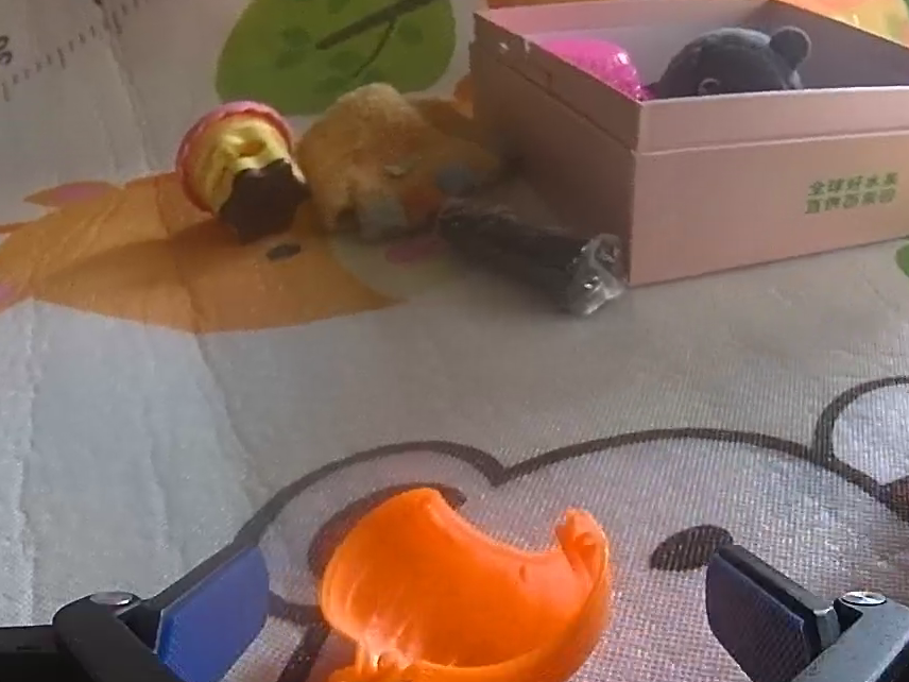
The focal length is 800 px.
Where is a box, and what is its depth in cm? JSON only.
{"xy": [891, 142], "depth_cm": 27.8}
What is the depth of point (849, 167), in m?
0.28
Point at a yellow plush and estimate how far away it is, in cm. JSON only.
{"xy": [383, 157], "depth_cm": 33.9}
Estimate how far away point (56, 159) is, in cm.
45.7
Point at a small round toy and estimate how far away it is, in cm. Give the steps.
Location: (442, 608)
Opposite edges: (320, 594), (609, 597)
Apparent span = sqrt((609 - 320)^2 + (597 - 594)^2) = 289 px
True span ≈ 4.9 cm
Distance from the camera = focal length * true span / apparent span = 800 * 4.9 / 289 = 13.6 cm
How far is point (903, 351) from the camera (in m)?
0.25
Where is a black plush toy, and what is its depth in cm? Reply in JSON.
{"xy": [725, 61], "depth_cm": 32.2}
